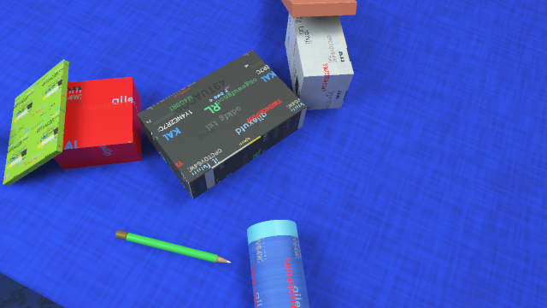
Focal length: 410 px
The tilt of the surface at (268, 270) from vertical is 66°.
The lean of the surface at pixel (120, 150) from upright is 0°.
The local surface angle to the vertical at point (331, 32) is 90°.
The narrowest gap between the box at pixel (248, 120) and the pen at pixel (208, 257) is 5 cm.
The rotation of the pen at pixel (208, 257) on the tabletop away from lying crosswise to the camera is 13°.
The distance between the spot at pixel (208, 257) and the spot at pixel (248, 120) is 15 cm.
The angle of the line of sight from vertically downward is 27°.
